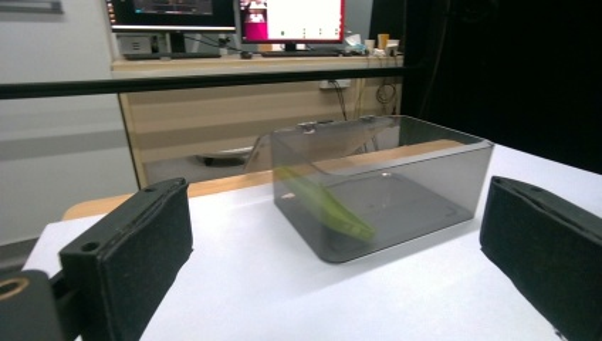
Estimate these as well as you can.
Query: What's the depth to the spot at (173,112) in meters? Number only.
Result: 1.353
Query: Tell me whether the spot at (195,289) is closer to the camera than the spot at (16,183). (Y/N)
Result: Y
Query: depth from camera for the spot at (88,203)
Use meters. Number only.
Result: 0.464
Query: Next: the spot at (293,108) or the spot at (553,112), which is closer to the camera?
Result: spot at (553,112)
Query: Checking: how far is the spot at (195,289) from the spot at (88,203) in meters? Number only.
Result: 0.298
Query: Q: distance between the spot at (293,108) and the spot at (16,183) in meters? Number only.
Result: 1.195
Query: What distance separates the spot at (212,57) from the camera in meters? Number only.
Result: 1.550
